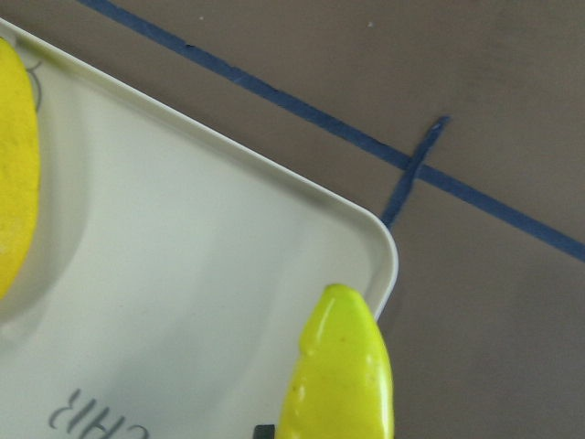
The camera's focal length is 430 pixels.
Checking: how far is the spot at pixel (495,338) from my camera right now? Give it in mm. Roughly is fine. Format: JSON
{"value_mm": 256}
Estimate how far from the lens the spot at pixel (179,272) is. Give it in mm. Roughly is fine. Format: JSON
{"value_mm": 267}
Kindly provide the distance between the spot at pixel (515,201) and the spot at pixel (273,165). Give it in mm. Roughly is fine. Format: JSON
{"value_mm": 150}
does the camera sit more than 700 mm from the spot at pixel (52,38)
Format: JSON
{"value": false}
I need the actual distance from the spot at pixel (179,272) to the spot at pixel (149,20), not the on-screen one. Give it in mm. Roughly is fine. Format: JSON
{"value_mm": 168}
